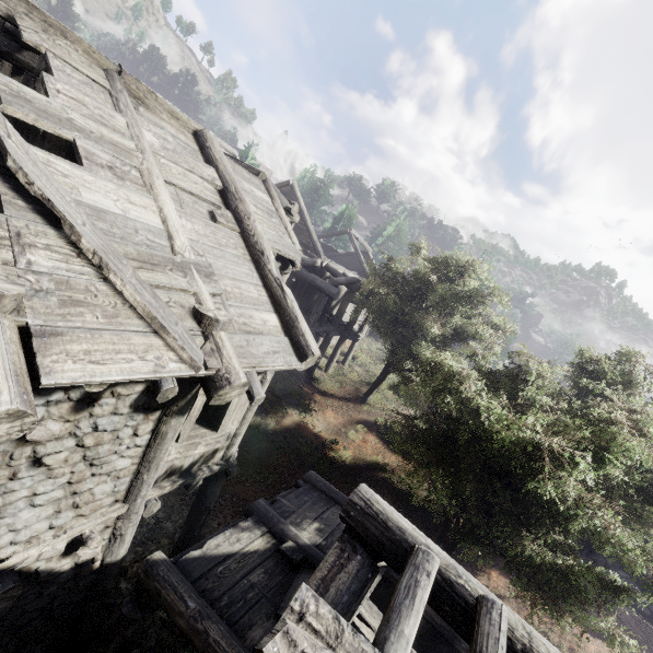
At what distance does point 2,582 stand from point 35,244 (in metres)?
3.81

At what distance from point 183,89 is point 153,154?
80632 mm

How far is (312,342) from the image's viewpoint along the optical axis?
669 centimetres

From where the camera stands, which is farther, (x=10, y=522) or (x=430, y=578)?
(x=10, y=522)

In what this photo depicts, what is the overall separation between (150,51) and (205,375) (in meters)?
99.1

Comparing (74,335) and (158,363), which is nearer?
(74,335)

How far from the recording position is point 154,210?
5.49 meters

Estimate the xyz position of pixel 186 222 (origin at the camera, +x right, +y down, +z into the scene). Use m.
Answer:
(-2.39, -1.77, 6.02)

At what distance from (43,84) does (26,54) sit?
235 inches

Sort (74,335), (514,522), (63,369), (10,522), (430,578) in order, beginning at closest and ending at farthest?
(430,578), (63,369), (74,335), (10,522), (514,522)

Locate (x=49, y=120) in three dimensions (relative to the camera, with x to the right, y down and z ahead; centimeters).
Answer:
(-368, -273, 473)

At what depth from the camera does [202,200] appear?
6.95 meters

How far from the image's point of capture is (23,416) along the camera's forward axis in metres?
2.62

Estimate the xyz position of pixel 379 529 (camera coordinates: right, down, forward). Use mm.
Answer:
(506, 1961, 3317)

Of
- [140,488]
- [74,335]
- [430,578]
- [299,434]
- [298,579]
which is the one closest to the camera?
[430,578]

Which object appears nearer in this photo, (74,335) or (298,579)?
(74,335)

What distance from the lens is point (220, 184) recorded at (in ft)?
25.2

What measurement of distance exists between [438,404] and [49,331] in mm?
8269

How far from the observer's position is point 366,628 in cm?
537

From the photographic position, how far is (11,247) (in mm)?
3345

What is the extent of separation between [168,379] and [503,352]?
40.8m

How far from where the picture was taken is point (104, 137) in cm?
543

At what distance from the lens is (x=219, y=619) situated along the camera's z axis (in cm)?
460
